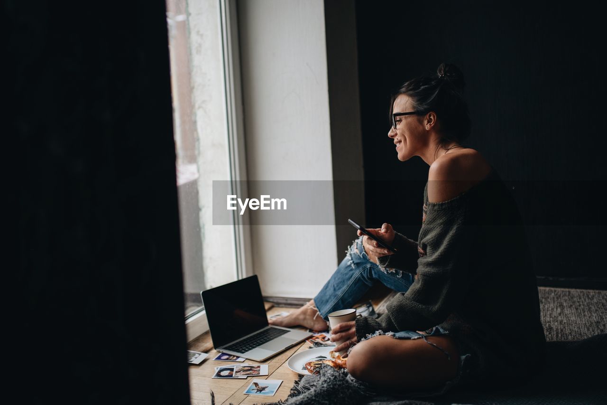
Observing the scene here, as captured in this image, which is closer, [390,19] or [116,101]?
[116,101]

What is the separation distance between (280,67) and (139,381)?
2208 mm

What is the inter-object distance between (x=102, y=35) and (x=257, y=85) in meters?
2.14

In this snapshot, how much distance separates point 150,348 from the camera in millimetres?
752

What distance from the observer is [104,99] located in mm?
675

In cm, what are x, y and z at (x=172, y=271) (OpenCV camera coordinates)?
(-21, 11, 77)

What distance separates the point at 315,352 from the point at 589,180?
1.86 metres

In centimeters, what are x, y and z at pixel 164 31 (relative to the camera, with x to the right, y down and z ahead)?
(-21, -26, 74)

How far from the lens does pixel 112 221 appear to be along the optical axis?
698 mm

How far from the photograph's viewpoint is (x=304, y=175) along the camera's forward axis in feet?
8.87

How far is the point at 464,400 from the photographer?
1.42 m

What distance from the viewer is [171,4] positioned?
232 cm

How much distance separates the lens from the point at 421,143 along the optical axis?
5.26 ft

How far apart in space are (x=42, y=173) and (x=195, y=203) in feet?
6.13

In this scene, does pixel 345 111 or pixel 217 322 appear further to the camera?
pixel 345 111

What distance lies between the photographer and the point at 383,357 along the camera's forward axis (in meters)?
1.47

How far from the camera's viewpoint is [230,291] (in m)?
2.19

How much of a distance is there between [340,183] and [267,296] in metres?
0.79

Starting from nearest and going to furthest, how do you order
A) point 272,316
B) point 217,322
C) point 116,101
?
point 116,101, point 217,322, point 272,316

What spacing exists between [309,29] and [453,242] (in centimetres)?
166

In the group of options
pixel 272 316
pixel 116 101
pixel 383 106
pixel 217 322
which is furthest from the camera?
pixel 383 106

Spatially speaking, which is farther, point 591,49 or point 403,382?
point 591,49

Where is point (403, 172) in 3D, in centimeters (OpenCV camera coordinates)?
(62, -19, 302)
